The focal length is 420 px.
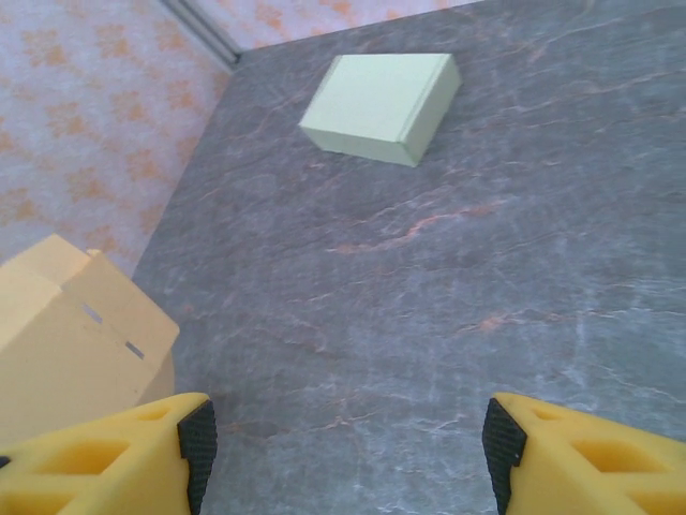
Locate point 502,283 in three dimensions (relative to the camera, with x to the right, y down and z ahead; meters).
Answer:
(0.121, 0.023, 0.327)

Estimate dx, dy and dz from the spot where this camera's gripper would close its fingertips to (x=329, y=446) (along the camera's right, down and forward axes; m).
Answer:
(-0.015, 0.128, 0.261)

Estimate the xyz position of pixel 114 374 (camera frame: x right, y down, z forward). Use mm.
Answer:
(-176, 91, 314)

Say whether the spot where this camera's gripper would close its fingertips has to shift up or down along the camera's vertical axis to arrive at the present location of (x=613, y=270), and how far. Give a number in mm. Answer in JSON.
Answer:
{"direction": "up", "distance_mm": 23}

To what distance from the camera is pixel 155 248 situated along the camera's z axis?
2.081 feet

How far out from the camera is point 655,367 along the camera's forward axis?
0.255 m

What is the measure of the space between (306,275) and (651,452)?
15.35 inches

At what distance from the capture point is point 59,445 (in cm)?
6.7

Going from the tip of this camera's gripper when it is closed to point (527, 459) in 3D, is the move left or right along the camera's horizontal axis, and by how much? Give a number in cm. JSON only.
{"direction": "right", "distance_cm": 3.1}

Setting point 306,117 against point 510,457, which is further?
point 306,117

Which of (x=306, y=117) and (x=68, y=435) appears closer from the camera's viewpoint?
(x=68, y=435)

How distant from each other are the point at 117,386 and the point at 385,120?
0.326 meters

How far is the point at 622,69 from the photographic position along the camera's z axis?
1.117 ft

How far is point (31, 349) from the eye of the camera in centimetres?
28.0

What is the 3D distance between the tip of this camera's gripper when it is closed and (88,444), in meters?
0.050

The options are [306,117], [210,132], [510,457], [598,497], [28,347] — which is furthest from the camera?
[210,132]

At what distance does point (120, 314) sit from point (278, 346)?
0.155 metres

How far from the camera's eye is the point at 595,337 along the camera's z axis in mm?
279

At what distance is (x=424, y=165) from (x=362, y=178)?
0.236ft

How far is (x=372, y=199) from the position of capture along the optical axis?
0.433 m

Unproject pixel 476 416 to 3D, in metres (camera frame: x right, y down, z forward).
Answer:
(0.093, 0.117, 0.300)

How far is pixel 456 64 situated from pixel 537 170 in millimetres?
167

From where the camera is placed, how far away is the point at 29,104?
0.573 metres

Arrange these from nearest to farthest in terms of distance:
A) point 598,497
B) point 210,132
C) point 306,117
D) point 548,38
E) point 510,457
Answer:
point 598,497 → point 510,457 → point 548,38 → point 306,117 → point 210,132

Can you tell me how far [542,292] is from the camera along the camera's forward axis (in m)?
0.308

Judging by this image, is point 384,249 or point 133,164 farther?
point 133,164

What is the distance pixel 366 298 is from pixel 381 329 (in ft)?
0.116
